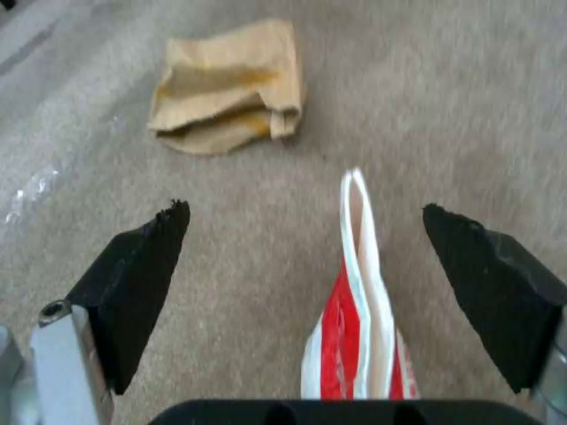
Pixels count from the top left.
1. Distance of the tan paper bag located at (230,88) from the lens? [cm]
28.8
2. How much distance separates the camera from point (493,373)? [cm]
18.1
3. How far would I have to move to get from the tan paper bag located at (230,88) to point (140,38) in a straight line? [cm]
26.6
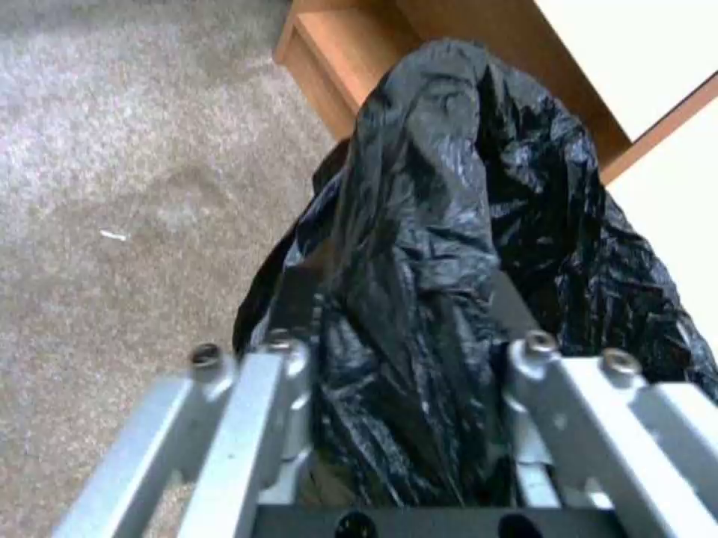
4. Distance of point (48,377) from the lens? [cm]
26.4
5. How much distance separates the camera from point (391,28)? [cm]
65.1
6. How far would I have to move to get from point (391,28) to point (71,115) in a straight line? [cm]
49.9
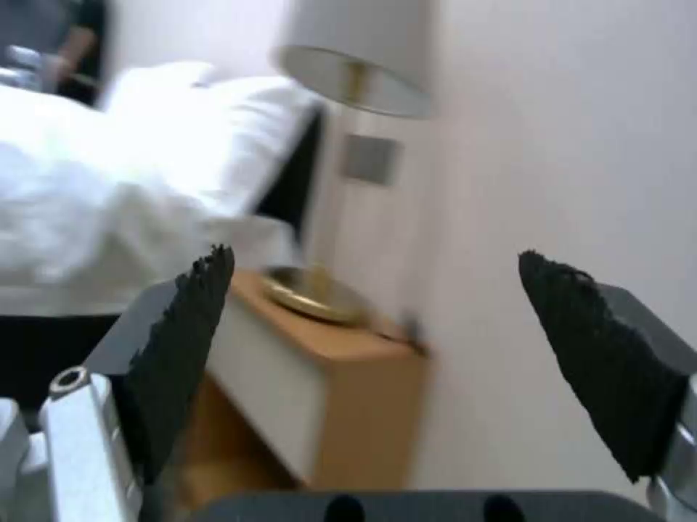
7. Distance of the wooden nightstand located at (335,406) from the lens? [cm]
59.7
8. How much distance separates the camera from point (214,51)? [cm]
145.8
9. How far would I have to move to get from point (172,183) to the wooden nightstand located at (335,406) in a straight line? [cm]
53.6
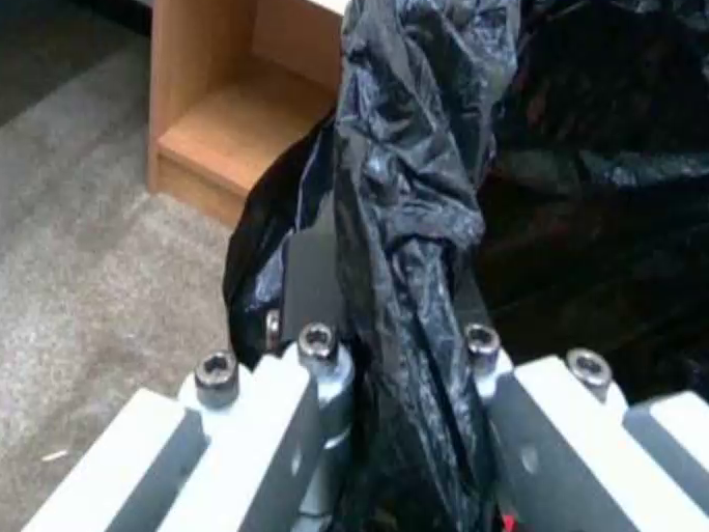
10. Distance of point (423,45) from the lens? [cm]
11.2
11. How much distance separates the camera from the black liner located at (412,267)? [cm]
9.7
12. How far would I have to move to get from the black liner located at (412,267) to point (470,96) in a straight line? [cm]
3.4
